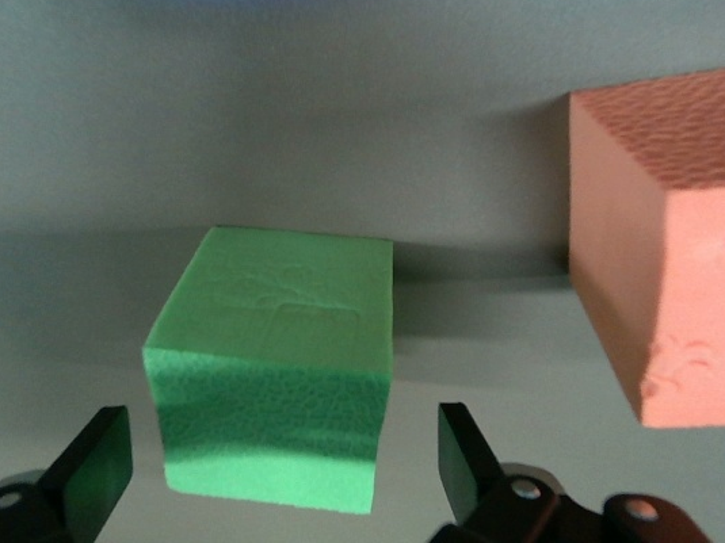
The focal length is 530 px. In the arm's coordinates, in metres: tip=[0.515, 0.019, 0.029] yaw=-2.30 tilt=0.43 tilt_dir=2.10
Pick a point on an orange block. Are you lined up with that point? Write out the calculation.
Orange block: pixel (675, 253)
Where the gripper would land: (285, 410)
Gap right in the picture ~ 0.080 m
Gap up in the picture ~ 0.081 m
Picture right, in the arm's axes = (cos(yaw), sin(yaw)) = (cos(-2.30), sin(-2.30)) = (-0.666, -0.746)
Picture up, in the arm's axes = (-sin(yaw), cos(yaw)) = (0.746, -0.666)
Move = gap right * picture right + gap up * picture up = 0.080 * (-0.666, -0.746) + 0.081 * (0.746, -0.666) = (0.007, -0.114) m
Target = tip + move = (0.515, 0.019) + (0.007, -0.114) = (0.522, -0.095) m
Distance to move = sqrt(0.007**2 + (-0.114)**2) = 0.114 m
Lined up (within 0.02 m)? 0.114 >= 0.02, so no
